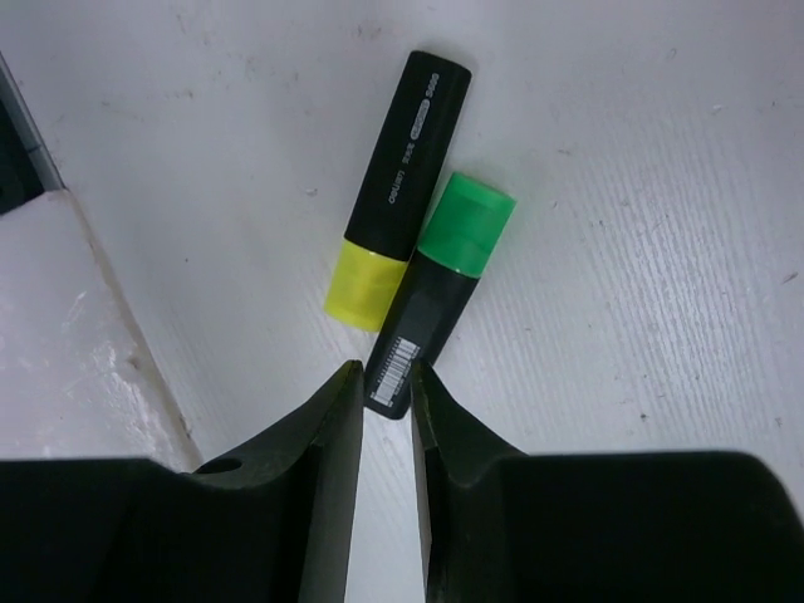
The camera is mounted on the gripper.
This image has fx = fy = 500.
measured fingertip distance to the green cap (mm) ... 65
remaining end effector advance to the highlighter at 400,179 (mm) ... 70
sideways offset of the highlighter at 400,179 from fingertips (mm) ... right: 4
